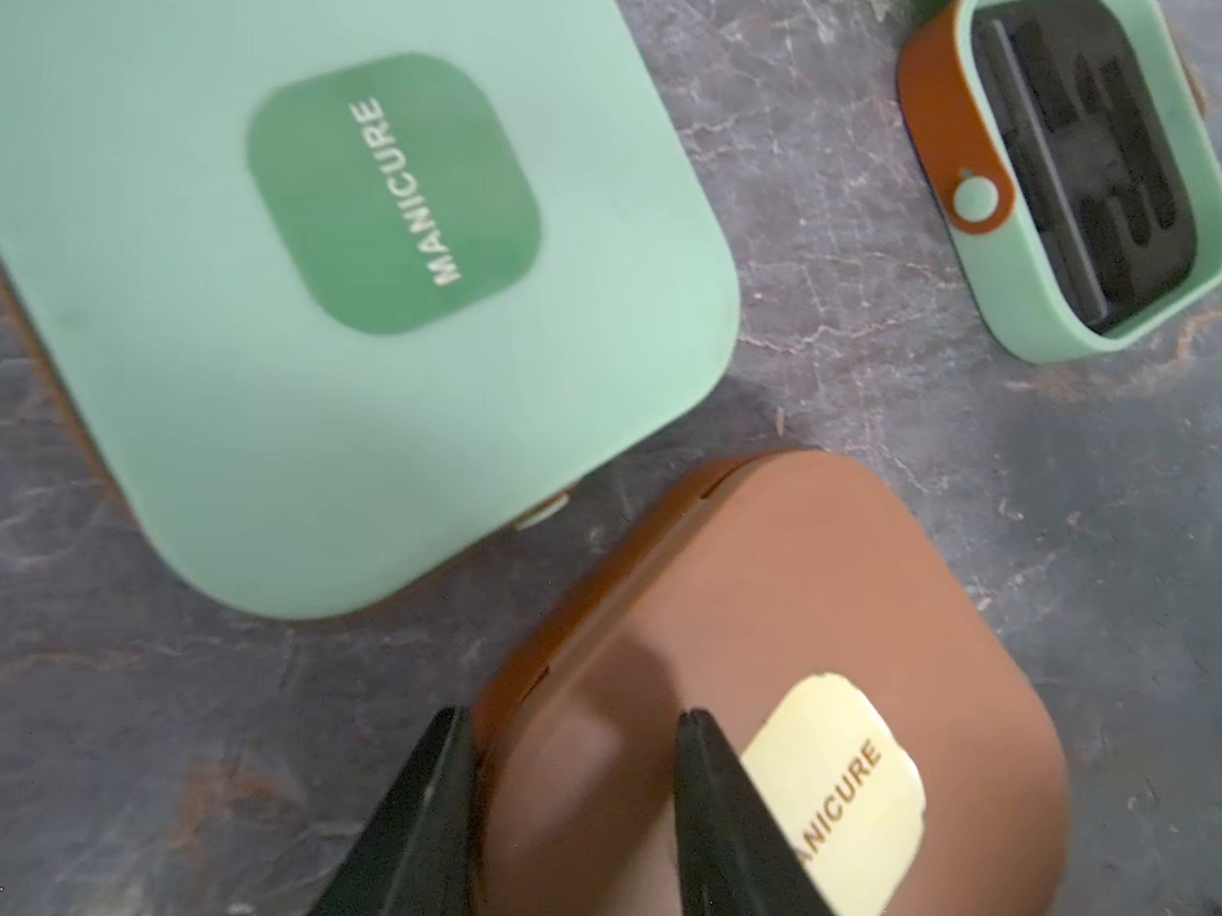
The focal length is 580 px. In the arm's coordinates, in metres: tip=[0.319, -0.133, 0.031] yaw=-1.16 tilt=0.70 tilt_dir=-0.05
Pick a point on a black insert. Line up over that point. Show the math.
Black insert: at (1063, 84)
Where the gripper would land: (570, 747)
Error right in the picture ≈ 0.176 m
Error up in the picture ≈ 0.166 m
Picture right, in the arm's axes = (cos(yaw), sin(yaw)) = (cos(-1.16), sin(-1.16)) = (0.399, -0.917)
Picture up, in the arm's axes = (-sin(yaw), cos(yaw)) = (0.917, 0.399)
Move = error right × picture right + error up × picture up = 0.176 × (0.399, -0.917) + 0.166 × (0.917, 0.399) = (0.222, -0.095) m
New position = tip + move = (0.319, -0.133) + (0.222, -0.095) = (0.541, -0.228) m
Distance to move = √(0.222² + (-0.095)²) = 0.241 m
Lined up to begin with (within 0.02 m)? 0.241 ≥ 0.02, so no
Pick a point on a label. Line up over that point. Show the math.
Label: at (384, 166)
Where the gripper would land: (570, 747)
Error right in the picture ≈ -0.034 m
Error up in the picture ≈ 0.088 m
Picture right, in the arm's axes = (cos(yaw), sin(yaw)) = (cos(-1.16), sin(-1.16)) = (0.399, -0.917)
Picture up, in the arm's axes = (-sin(yaw), cos(yaw)) = (0.917, 0.399)
Move = error right × picture right + error up × picture up = -0.034 × (0.399, -0.917) + 0.088 × (0.917, 0.399) = (0.067, 0.066) m
New position = tip + move = (0.319, -0.133) + (0.067, 0.066) = (0.386, -0.067) m
Distance to move = √(0.067² + 0.066²) = 0.094 m
Lined up to begin with (within 0.02 m)? 0.094 ≥ 0.02, so no
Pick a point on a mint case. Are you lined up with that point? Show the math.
Mint case: at (361, 252)
Where the gripper would land: (570, 747)
Error right in the picture ≈ -0.037 m
Error up in the picture ≈ 0.074 m
Picture right, in the arm's axes = (cos(yaw), sin(yaw)) = (cos(-1.16), sin(-1.16)) = (0.399, -0.917)
Picture up, in the arm's axes = (-sin(yaw), cos(yaw)) = (0.917, 0.399)
Move = error right × picture right + error up × picture up = -0.037 × (0.399, -0.917) + 0.074 × (0.917, 0.399) = (0.053, 0.063) m
New position = tip + move = (0.319, -0.133) + (0.053, 0.063) = (0.372, -0.070) m
Distance to move = √(0.053² + 0.063²) = 0.082 m
Lined up (within 0.02 m)? 0.082 ≥ 0.02, so no
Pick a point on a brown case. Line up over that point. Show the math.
Brown case: at (778, 577)
Where the gripper would land: (570, 747)
Error right in the picture ≈ 0.039 m
Error up in the picture ≈ 0.024 m
Picture right, in the arm's axes = (cos(yaw), sin(yaw)) = (cos(-1.16), sin(-1.16)) = (0.399, -0.917)
Picture up, in the arm's axes = (-sin(yaw), cos(yaw)) = (0.917, 0.399)
Move = error right × picture right + error up × picture up = 0.039 × (0.399, -0.917) + 0.024 × (0.917, 0.399) = (0.038, -0.026) m
New position = tip + move = (0.319, -0.133) + (0.038, -0.026) = (0.357, -0.159) m
Distance to move = √(0.038² + (-0.026)²) = 0.046 m
Lined up to begin with (within 0.02 m)? 0.046 ≥ 0.02, so no
